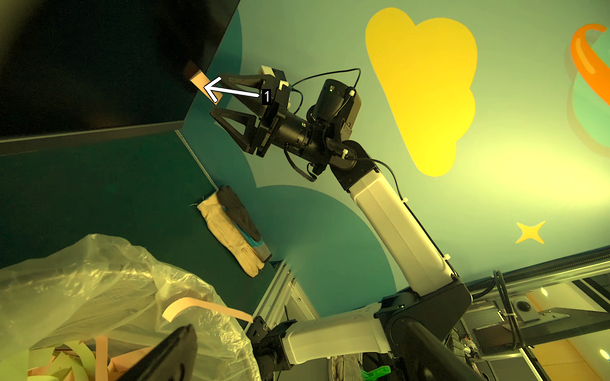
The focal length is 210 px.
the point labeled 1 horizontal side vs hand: Left
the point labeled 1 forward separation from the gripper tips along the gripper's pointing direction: 282 millimeters
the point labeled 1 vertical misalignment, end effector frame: 93 millimeters up
